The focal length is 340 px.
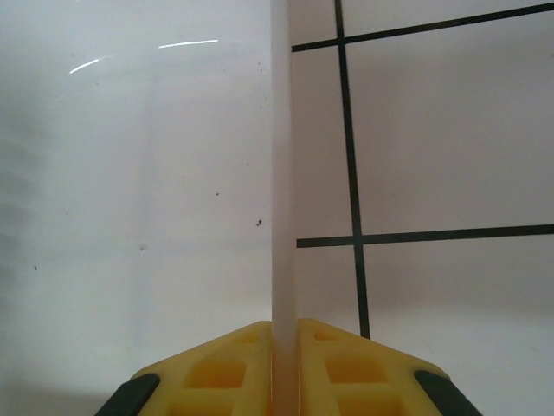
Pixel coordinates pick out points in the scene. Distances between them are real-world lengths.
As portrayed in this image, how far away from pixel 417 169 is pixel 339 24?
0.278 feet

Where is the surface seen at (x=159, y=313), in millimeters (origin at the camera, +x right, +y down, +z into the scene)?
(-53, 46, 153)

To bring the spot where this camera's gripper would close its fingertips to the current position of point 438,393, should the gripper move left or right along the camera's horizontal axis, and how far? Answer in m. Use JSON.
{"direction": "right", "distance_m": 0.025}

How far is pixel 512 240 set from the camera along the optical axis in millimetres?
133

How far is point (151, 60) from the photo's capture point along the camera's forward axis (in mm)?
180

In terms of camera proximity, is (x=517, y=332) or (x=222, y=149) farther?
(x=222, y=149)

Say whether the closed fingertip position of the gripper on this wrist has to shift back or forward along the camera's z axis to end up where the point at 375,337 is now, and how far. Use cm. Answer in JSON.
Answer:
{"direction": "forward", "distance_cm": 4.2}

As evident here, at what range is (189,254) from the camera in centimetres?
15.6

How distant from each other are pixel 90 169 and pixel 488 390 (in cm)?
20.1

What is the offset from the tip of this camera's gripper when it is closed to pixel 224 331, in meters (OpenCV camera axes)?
(-0.024, 0.016, 0.051)

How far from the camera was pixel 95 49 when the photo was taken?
18.5 cm

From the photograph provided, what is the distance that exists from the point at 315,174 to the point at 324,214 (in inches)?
0.75

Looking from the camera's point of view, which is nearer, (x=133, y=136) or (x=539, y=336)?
(x=539, y=336)

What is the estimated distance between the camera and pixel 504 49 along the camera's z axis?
15.1 cm

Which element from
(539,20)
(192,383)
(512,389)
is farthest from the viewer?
(539,20)

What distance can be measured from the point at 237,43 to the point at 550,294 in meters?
0.17

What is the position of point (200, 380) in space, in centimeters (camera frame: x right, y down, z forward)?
(-1.6, 3.5, 7.1)

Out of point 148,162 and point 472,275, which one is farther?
point 148,162

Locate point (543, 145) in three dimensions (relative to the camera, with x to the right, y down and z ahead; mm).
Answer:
(109, -27, 139)

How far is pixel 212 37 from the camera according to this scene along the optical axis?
17.7 cm

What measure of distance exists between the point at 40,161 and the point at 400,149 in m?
0.18

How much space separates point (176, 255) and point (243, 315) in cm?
4.2

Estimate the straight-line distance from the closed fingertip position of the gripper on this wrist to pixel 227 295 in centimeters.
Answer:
5.9

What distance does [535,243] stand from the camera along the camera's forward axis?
0.13 metres

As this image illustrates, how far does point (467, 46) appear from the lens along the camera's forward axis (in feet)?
0.51

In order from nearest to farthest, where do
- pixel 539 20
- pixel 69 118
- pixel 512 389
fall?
pixel 512 389 → pixel 539 20 → pixel 69 118

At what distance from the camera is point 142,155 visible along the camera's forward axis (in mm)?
172
